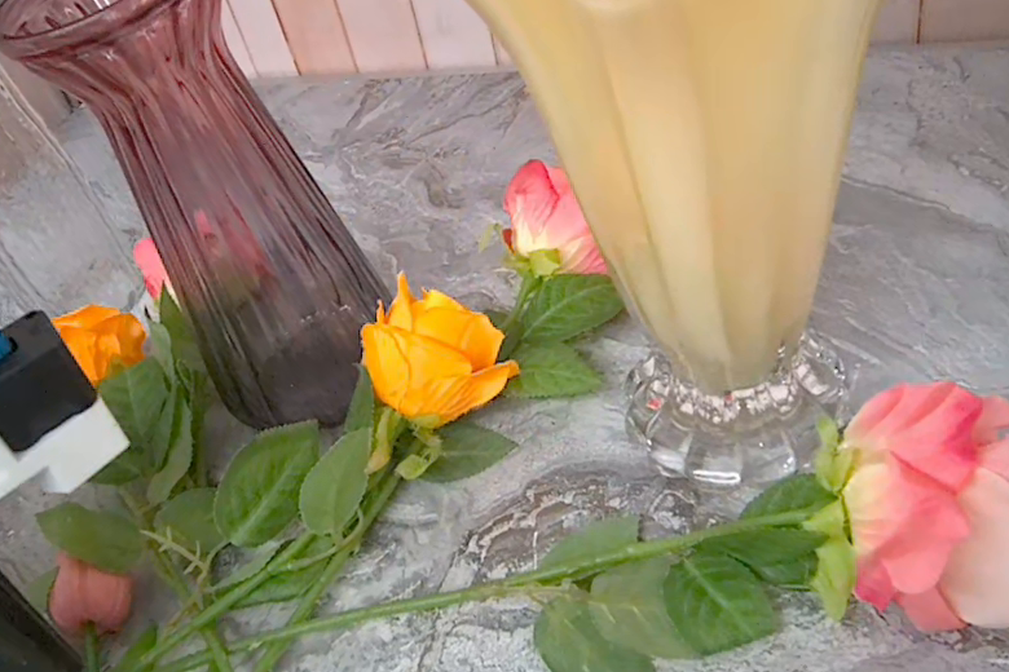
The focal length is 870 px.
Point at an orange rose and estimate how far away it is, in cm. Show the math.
Position in the image: (439, 376)
Edges: (377, 319), (489, 400)
Span in pixels = √((489 - 377)² + (400 - 319)²) = 138 px
Physical span ≈ 6.3 cm
Depth = focal length · physical span / span in pixels = 870 · 6.3 / 138 = 39.7 cm
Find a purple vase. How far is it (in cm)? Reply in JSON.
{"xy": [111, 26], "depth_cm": 31.0}
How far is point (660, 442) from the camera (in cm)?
37.6
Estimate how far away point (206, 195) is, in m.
0.374
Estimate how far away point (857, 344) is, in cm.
38.4
